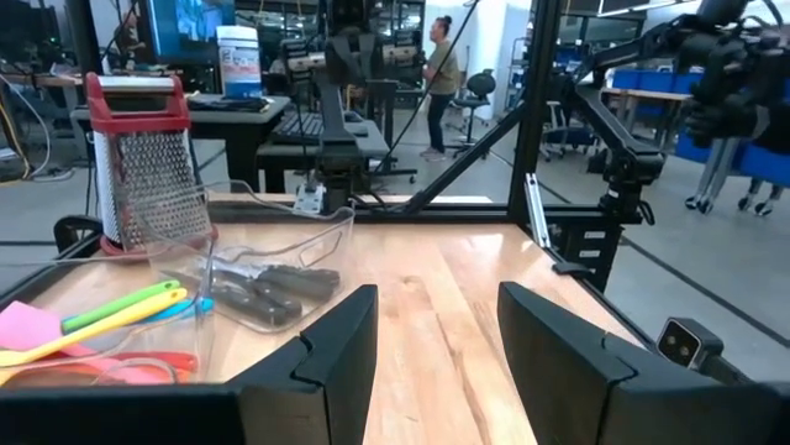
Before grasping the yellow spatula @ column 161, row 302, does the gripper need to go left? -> Yes.
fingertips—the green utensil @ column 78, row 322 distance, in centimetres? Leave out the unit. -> 42.6
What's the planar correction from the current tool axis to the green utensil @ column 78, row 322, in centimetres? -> 32.0 left; 16.1 down
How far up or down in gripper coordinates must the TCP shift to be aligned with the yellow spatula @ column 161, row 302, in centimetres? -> 13.3 down
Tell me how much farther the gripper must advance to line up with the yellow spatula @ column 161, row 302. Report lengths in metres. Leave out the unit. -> 0.220
